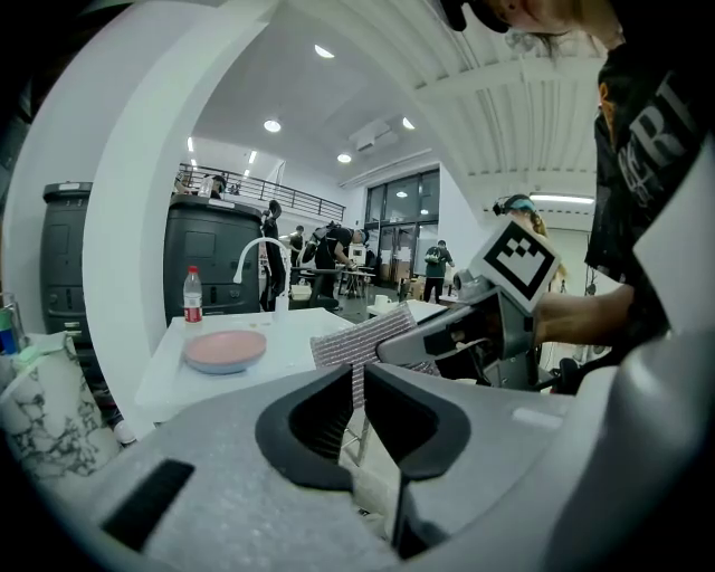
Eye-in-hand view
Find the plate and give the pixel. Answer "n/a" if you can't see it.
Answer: (225, 349)
